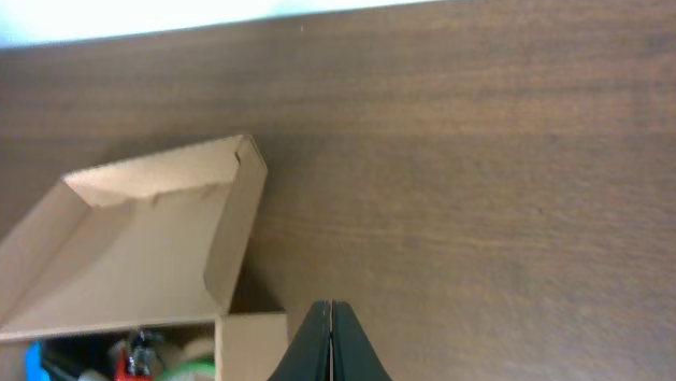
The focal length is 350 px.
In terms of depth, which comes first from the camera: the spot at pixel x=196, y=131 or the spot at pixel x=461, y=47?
spot at pixel x=461, y=47
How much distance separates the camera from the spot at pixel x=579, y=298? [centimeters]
25
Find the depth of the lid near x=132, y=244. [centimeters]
28
